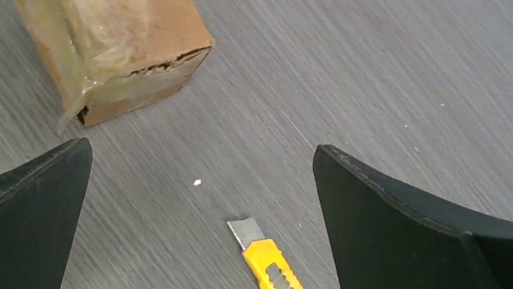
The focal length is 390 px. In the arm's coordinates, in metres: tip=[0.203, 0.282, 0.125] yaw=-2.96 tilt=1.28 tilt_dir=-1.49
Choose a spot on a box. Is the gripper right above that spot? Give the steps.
Box: pixel (109, 12)
Going straight down, the gripper lands at: (144, 197)
Offset right in the image ≈ -0.039 m
Offset up in the image ≈ 0.078 m
Image right, in the arm's axes = (cos(yaw), sin(yaw)) = (cos(-2.96), sin(-2.96)) = (-0.984, -0.181)
Image up, in the arm's axes = (-sin(yaw), cos(yaw)) = (0.181, -0.984)
Move = offset right * image right + offset up * image up = -0.039 * (-0.984, -0.181) + 0.078 * (0.181, -0.984) = (0.052, -0.070) m
Target = tip + move = (0.203, 0.282) + (0.052, -0.070) = (0.255, 0.212) m
Distance to move = sqrt(0.052^2 + (-0.070)^2) = 0.087 m
Lined up (within 0.02 m)? 0.087 >= 0.02, so no
